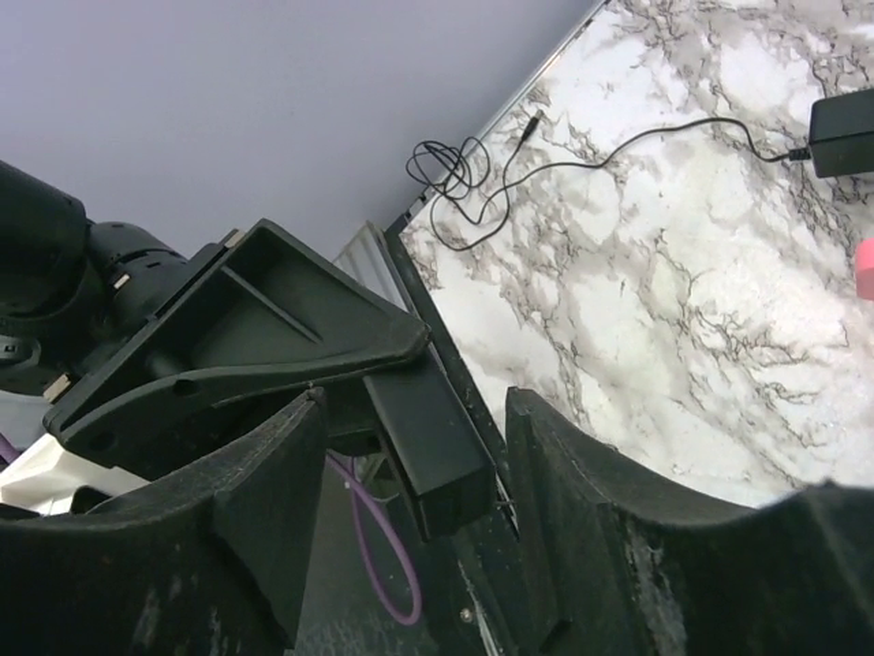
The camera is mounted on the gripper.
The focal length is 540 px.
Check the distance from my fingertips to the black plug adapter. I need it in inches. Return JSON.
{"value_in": 12.6}

